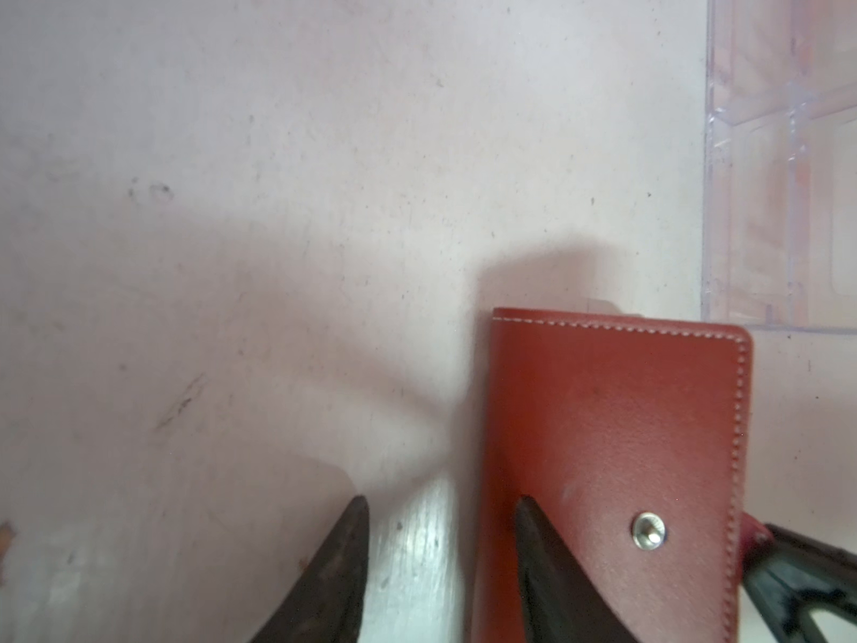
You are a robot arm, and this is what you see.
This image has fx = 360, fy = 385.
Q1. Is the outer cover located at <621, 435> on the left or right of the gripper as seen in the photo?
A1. Right

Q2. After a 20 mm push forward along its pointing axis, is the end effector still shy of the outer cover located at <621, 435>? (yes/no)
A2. No

